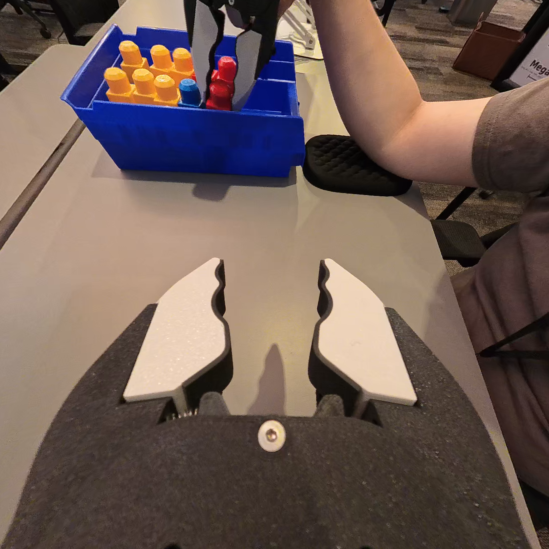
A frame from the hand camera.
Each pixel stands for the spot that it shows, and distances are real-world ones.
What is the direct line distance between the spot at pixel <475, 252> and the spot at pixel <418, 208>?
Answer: I'd say 22.4 cm.
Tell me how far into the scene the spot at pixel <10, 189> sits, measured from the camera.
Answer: Looks like 32.4 cm.
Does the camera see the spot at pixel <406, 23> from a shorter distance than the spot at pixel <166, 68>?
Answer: No
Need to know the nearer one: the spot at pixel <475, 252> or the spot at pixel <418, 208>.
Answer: The spot at pixel <418, 208>, it seems.
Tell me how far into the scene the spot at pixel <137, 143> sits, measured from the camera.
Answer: Depth: 31.3 cm.
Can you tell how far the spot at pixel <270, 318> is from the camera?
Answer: 27.1 cm.
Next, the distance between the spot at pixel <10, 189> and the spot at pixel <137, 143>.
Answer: About 19.4 cm.
